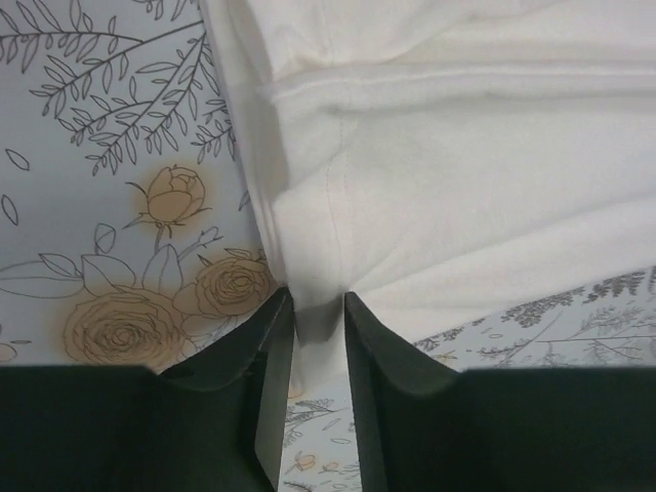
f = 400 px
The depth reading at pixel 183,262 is 13 cm.
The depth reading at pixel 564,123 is 15 cm.
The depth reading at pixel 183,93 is 11 cm.
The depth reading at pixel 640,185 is 17 cm.
